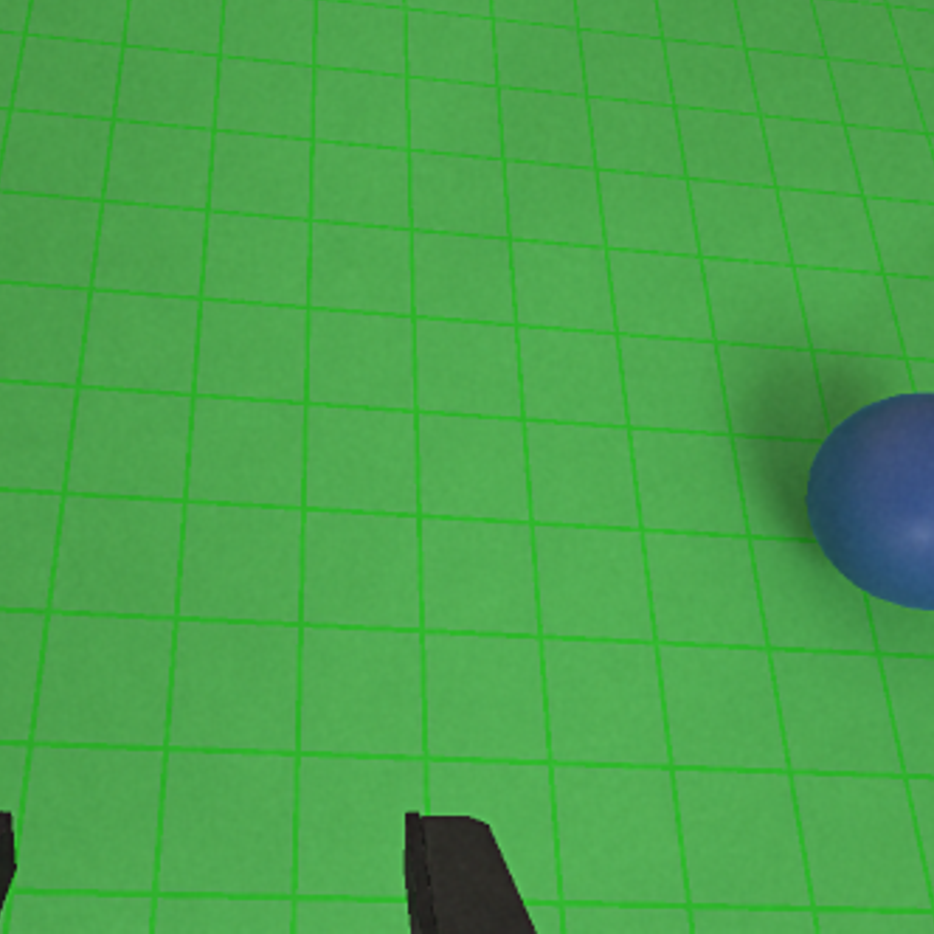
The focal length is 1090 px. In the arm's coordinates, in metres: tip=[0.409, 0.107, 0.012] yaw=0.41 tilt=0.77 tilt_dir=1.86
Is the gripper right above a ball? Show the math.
Ball: at (929, 502)
Going straight down, the gripper lands at: (189, 880)
Gap right in the image ≈ 0.119 m
Gap up in the image ≈ 0.057 m
Image right, in the arm's axes = (cos(yaw), sin(yaw)) = (cos(0.41), sin(0.41)) = (0.917, 0.399)
Image up, in the arm's axes = (-sin(yaw), cos(yaw)) = (-0.399, 0.917)
Move = gap right · image right + gap up · image up = 0.119 · (0.917, 0.399) + 0.057 · (-0.399, 0.917) = (0.086, 0.100) m
Target = tip + move = (0.409, 0.107) + (0.086, 0.100) = (0.495, 0.207) m
Distance to move = √(0.086² + 0.100²) = 0.132 m
Lined up (within 0.02 m)? 0.132 ≥ 0.02, so no
